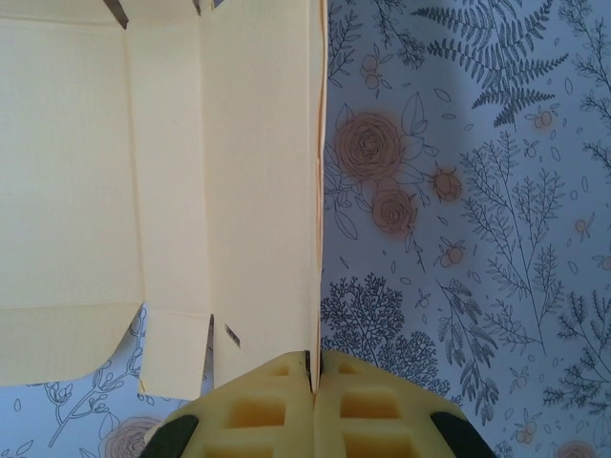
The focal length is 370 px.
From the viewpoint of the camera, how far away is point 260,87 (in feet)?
0.386

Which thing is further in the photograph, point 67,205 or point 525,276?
point 525,276

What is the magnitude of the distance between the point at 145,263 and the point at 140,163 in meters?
0.052

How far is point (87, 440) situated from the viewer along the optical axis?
206 mm

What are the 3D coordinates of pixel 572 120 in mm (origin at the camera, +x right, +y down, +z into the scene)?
(178, -73, 248)

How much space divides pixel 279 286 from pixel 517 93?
0.216 m

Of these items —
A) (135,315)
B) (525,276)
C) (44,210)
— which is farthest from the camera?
(525,276)

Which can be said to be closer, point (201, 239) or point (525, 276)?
point (201, 239)

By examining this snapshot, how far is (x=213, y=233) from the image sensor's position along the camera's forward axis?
0.591 ft

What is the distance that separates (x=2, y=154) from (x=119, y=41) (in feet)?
0.252

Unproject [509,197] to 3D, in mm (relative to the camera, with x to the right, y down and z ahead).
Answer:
(133, -20, 244)

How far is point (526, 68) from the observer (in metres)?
0.238

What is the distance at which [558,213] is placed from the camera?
253mm

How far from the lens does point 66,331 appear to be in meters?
0.188

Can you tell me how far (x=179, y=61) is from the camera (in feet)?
0.573

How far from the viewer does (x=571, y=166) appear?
0.825 ft

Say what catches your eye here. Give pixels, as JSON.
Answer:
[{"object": "upright side panel", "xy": [258, 172]}]

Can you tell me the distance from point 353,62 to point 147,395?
225 mm
